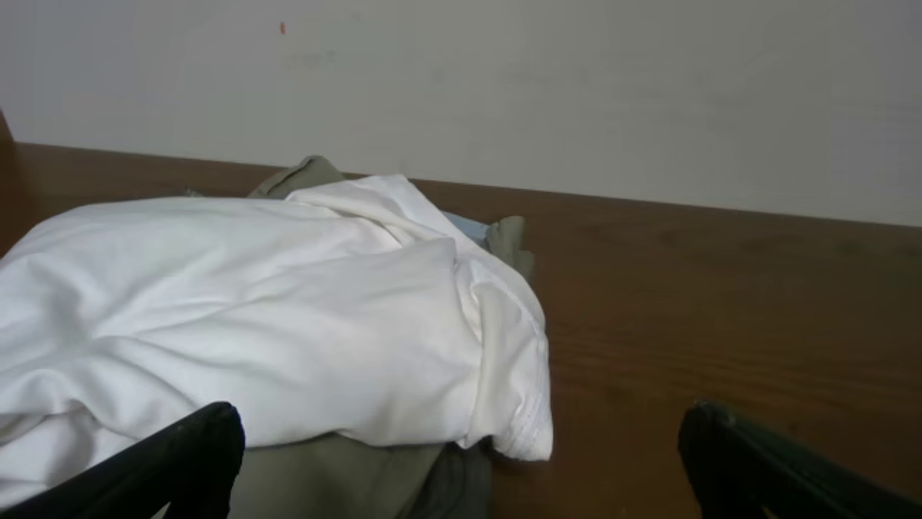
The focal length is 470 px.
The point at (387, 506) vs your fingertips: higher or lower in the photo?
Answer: lower
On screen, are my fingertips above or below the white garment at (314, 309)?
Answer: below
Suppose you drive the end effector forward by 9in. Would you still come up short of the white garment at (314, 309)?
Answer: no
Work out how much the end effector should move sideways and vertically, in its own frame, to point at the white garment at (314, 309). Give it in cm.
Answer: left by 6.8cm and down by 4.2cm
